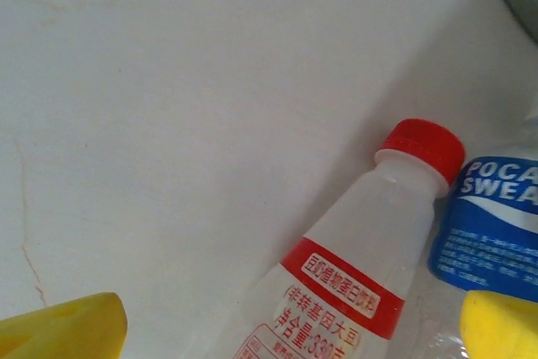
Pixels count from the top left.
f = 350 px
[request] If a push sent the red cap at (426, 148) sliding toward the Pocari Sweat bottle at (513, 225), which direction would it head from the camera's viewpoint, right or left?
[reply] right
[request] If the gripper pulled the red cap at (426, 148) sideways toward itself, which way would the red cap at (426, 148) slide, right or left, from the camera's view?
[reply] left
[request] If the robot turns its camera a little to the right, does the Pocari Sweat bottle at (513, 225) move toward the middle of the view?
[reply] yes
